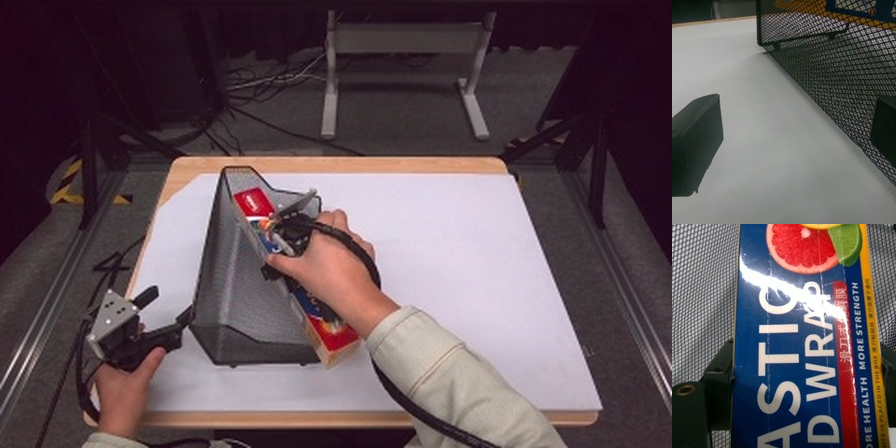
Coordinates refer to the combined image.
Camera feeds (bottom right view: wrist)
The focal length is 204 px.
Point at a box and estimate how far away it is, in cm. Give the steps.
Pixel: (801, 364)
Endpoints: (735, 335), (877, 335)
Apparent size = 877 - 735 = 142 px
True size ≈ 5.4 cm
Distance = focal length × true size / apparent size = 204 × 5.4 / 142 = 7.8 cm
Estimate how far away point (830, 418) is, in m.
0.070
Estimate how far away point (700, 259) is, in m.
0.233
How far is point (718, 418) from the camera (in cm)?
7.4
